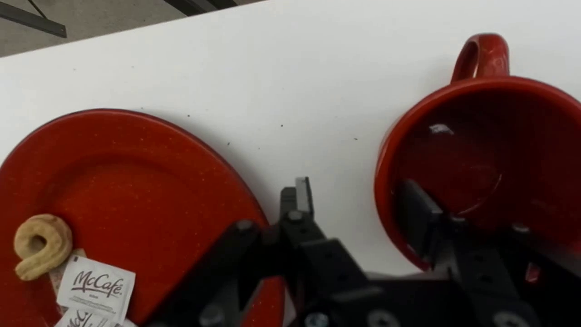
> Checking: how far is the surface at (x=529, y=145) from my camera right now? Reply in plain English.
Measured from the camera, the surface at (x=529, y=145) is 18.2 centimetres away.
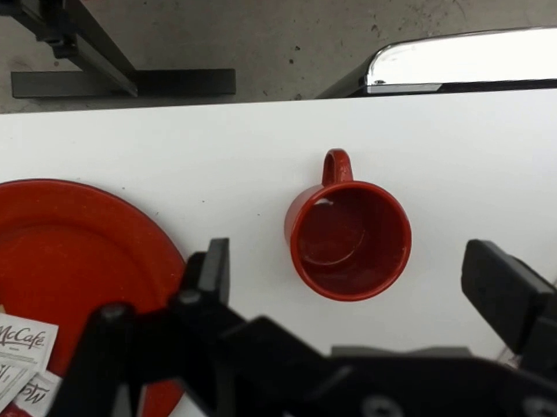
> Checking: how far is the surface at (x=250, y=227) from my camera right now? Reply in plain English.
Measured from the camera, the surface at (x=250, y=227) is 39.2 centimetres away.
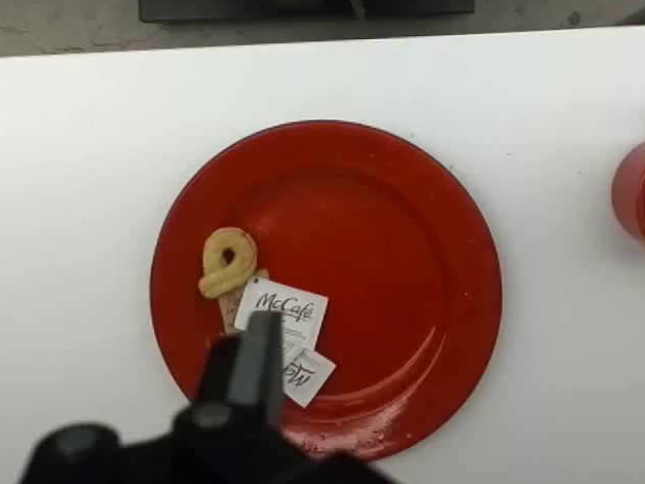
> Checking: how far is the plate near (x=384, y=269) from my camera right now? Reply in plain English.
Measured from the camera, the plate near (x=384, y=269) is 56.7 centimetres away.
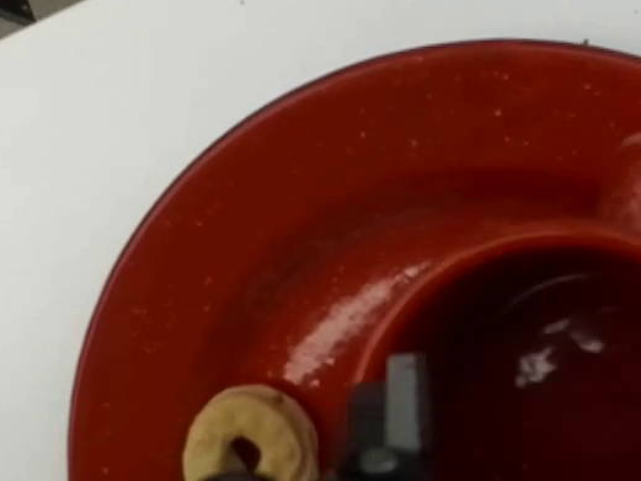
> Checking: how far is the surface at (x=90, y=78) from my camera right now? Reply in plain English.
Measured from the camera, the surface at (x=90, y=78) is 30.9 centimetres away.
